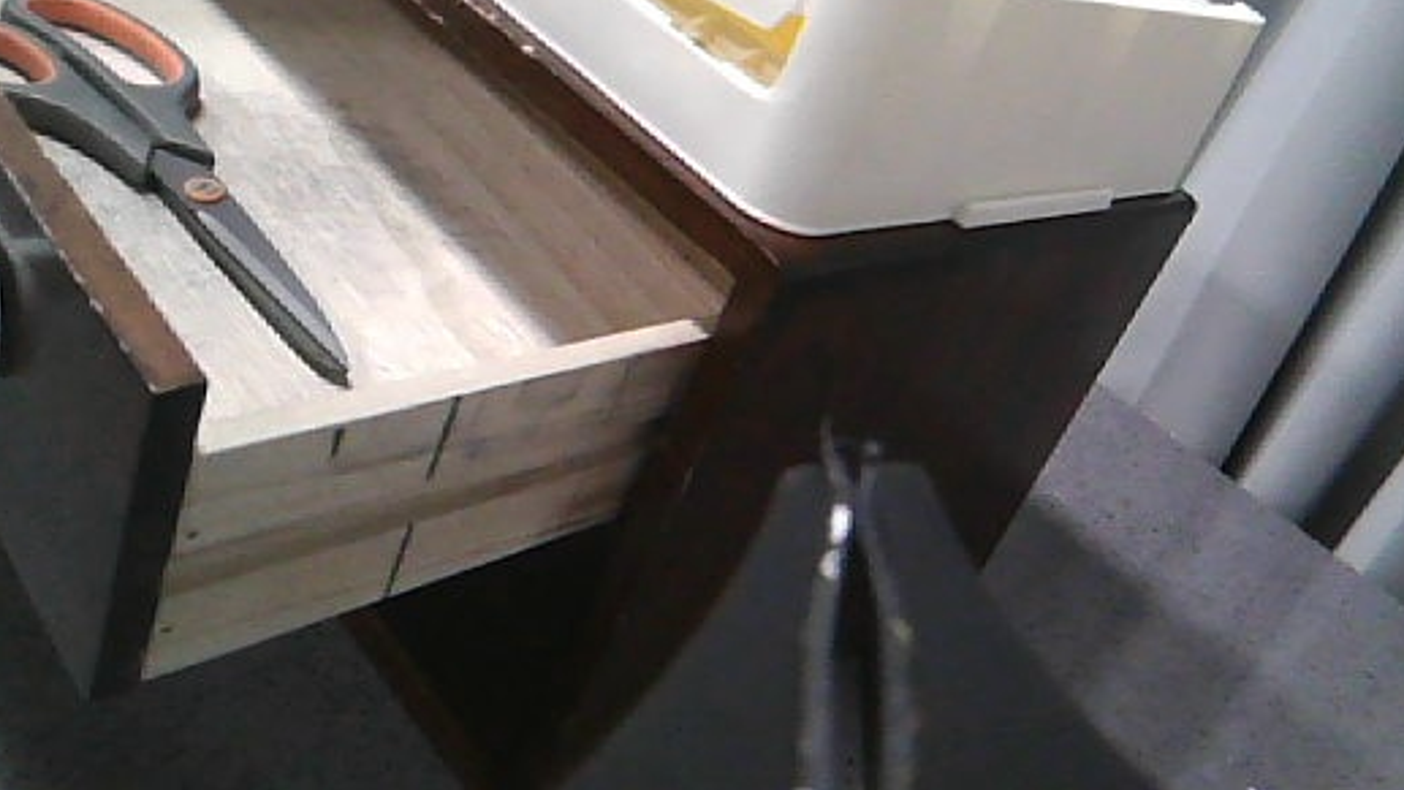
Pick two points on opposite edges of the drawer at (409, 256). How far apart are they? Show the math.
Actual size ~ 14.6 cm
Edge pixels: (25, 256), (704, 256)
Apparent size = 704 - 25 = 679 px
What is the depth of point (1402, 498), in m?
0.736
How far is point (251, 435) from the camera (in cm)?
24.6
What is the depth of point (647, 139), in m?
0.342
